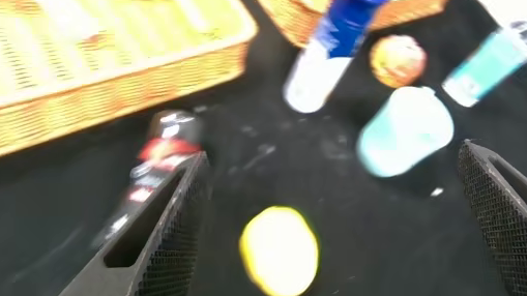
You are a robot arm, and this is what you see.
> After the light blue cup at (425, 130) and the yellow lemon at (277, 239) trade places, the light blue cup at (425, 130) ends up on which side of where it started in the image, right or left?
left
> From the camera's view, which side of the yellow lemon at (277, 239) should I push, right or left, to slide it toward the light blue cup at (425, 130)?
left
